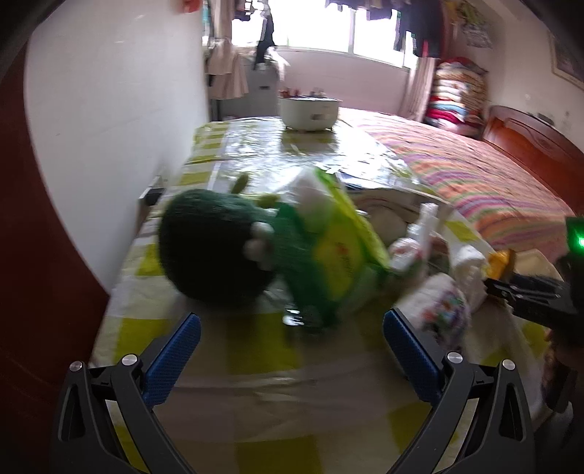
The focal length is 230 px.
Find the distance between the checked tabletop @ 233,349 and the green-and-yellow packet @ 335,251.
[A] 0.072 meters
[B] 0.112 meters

B

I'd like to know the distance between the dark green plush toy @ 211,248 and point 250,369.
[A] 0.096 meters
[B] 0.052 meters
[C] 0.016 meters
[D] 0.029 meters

A

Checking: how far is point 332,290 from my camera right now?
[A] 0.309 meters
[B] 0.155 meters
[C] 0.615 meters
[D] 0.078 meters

B

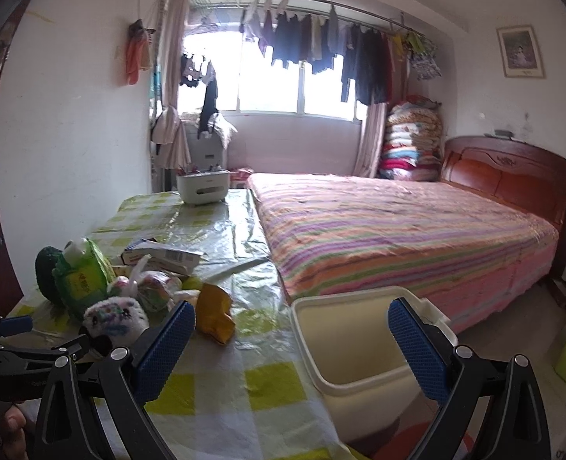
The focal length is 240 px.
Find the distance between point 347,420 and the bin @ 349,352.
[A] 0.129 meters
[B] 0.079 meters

A

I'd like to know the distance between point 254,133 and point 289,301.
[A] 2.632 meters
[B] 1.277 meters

A

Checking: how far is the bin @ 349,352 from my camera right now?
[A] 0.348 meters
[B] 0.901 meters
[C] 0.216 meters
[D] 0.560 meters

A

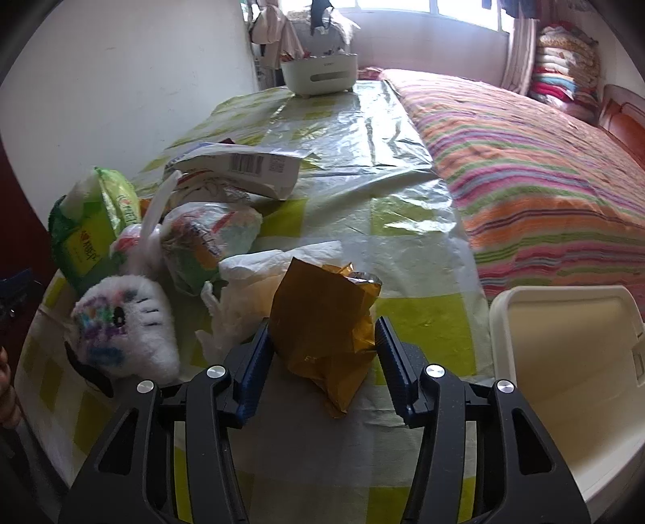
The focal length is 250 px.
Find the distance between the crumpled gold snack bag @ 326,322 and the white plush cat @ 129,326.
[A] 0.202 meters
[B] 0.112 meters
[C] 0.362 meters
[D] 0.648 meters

B

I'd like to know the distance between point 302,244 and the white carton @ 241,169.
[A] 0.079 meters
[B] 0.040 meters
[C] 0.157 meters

A

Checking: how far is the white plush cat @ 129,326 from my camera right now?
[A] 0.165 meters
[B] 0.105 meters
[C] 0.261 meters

B

